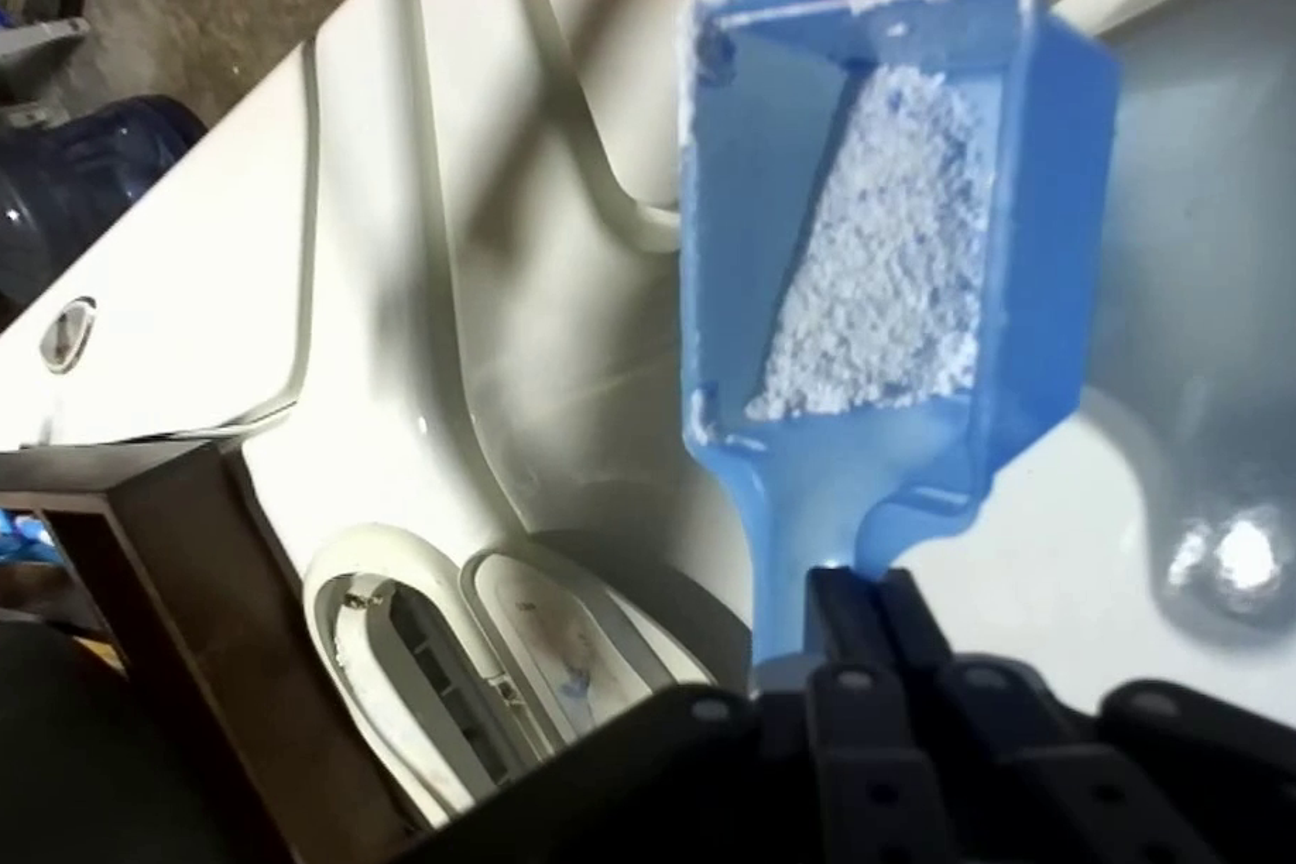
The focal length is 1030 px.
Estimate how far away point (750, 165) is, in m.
0.168
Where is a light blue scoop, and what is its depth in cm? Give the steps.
Position in the image: (1048, 263)
Opposite edges: (681, 331), (1089, 331)
Apparent size = 1089 − 681 = 408 px
Real size ≈ 6.6 cm
Distance = focal length × real size ÷ apparent size = 1030 × 6.6 ÷ 408 = 16.7 cm
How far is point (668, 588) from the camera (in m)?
0.319
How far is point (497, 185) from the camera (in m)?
0.325
